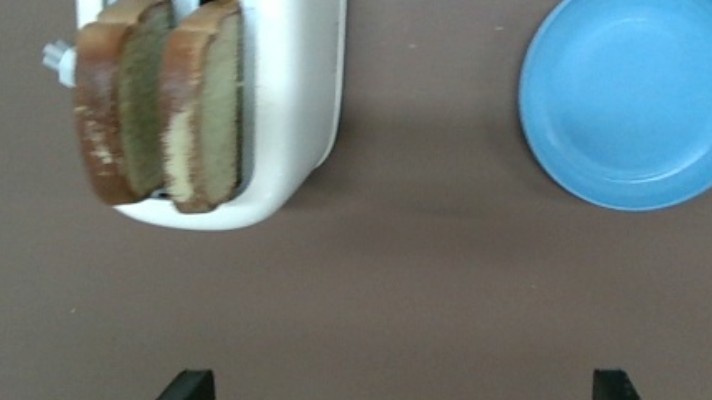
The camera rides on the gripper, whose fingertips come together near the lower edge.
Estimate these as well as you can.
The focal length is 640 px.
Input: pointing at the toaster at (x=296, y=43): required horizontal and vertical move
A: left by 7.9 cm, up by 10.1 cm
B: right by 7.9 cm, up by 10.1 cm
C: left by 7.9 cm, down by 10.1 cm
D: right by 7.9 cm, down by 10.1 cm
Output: A
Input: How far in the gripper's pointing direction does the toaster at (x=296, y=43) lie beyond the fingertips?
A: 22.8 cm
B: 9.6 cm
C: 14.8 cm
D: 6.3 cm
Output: A
